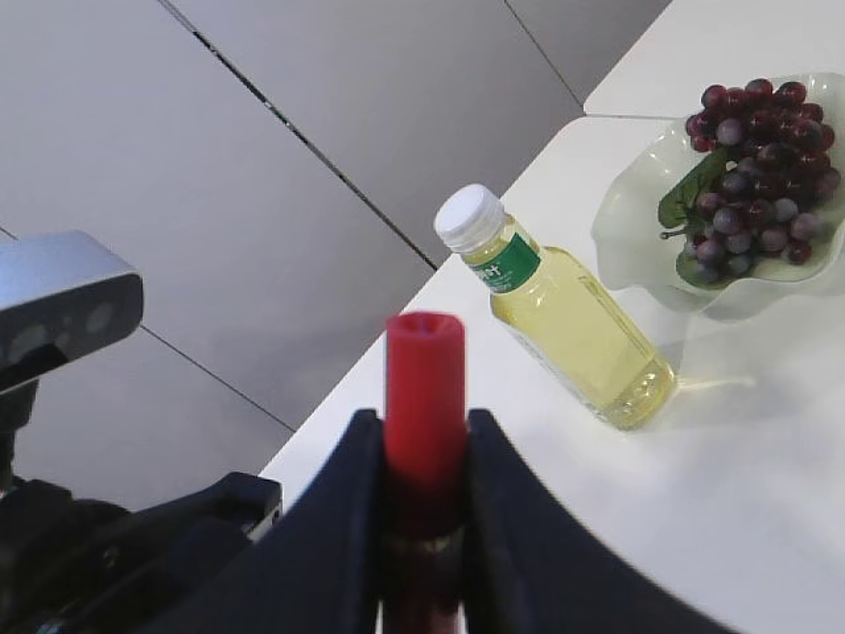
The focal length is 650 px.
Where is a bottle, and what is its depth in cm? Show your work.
Location: (568, 311)
Edge pixels: (520, 338), (588, 270)
Span in pixels = sqrt((588 - 520)^2 + (338 - 270)^2) = 96 px
True span ≈ 6.2 cm
Distance from the camera = focal length * true span / span in pixels = 650 * 6.2 / 96 = 42.0 cm
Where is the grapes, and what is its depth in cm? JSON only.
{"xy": [746, 159], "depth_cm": 46.7}
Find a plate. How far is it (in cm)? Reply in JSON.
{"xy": [634, 225], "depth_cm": 54.1}
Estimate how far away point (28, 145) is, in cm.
92.3
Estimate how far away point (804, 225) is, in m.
0.433
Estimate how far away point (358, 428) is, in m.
0.109
